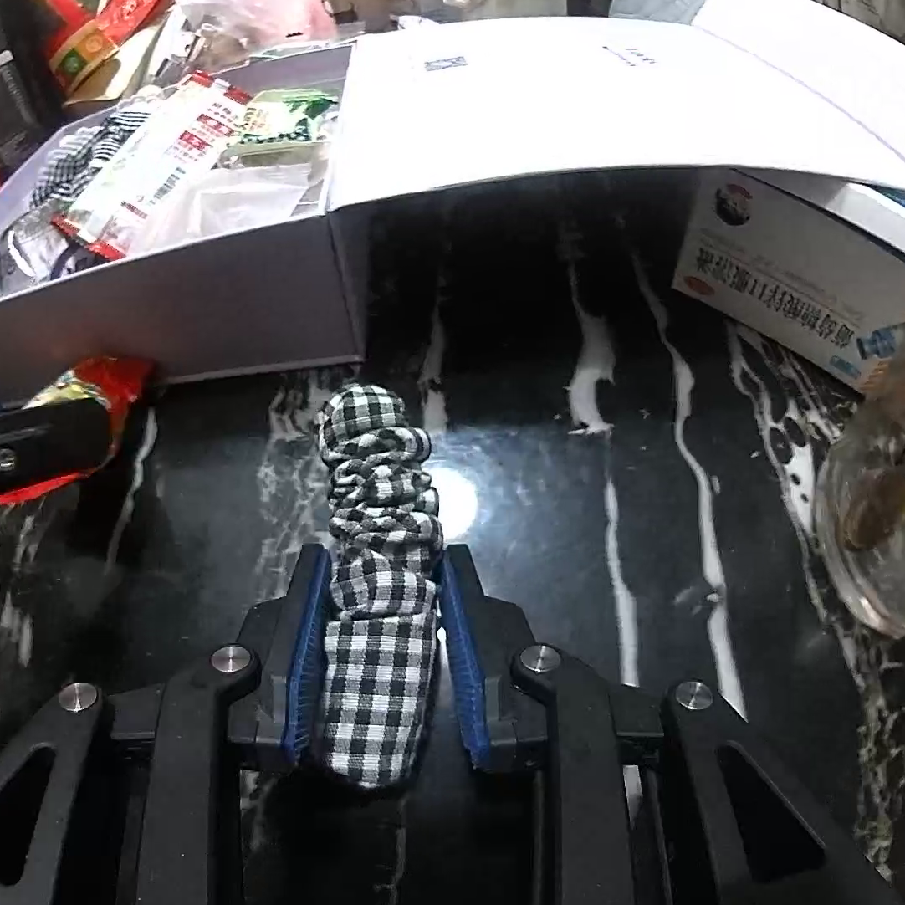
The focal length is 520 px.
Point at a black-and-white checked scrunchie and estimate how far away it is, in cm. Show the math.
Location: (384, 500)
Edge pixels: (331, 585), (434, 586)
Apparent size = √((434 − 331)² + (586 − 585)²) = 103 px
Real size ≈ 2.2 cm
Depth = focal length × real size / apparent size = 520 × 2.2 / 103 = 11.1 cm
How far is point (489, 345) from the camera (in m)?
0.173
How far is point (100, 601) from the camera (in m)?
0.135
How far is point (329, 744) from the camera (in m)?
0.087
